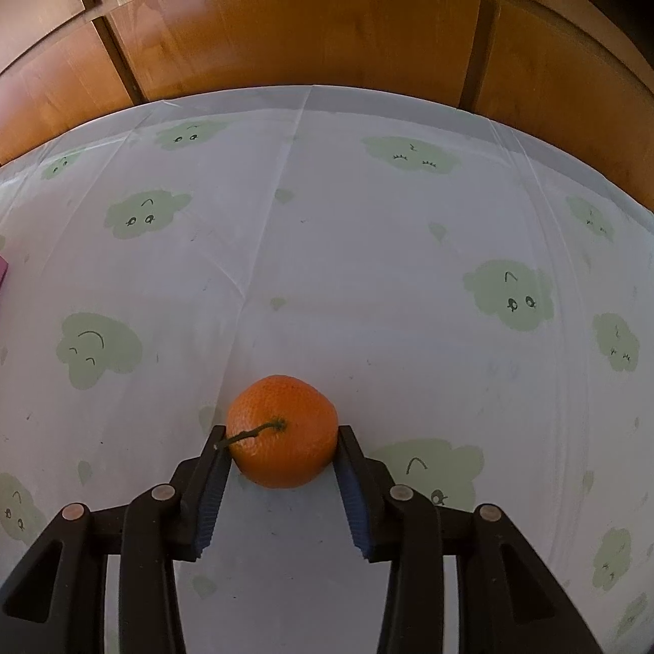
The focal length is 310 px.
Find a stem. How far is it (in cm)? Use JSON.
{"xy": [277, 425], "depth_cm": 9.7}
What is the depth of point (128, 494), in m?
0.124
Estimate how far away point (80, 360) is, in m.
0.150
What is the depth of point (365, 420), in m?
0.126
